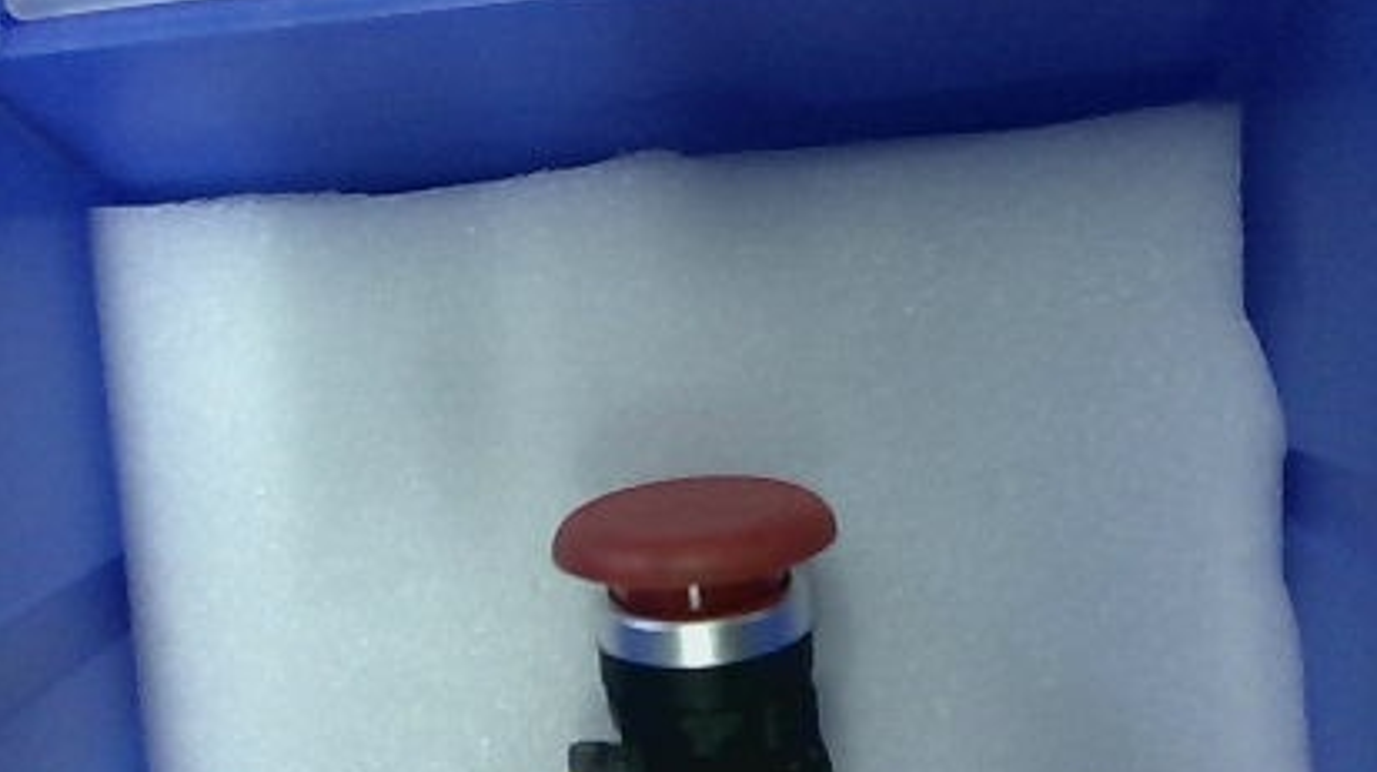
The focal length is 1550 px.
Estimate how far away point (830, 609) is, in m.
0.23
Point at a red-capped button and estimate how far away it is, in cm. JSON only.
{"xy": [696, 546], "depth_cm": 19.7}
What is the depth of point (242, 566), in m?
0.23
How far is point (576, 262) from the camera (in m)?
0.23
